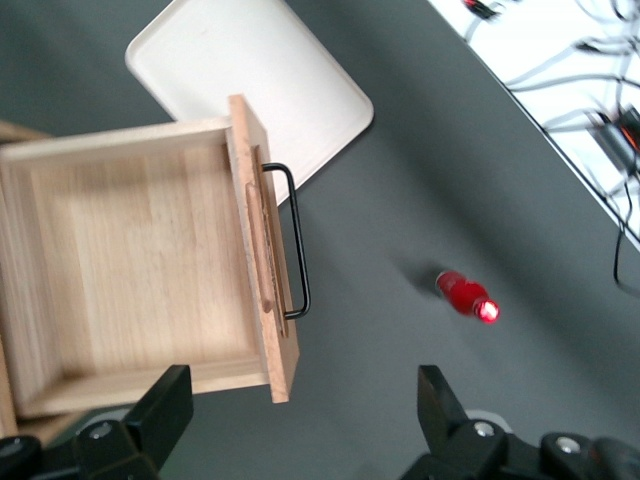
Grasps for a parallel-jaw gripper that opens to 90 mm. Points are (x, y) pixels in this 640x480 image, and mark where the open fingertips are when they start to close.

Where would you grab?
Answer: [[474, 332], [486, 280]]

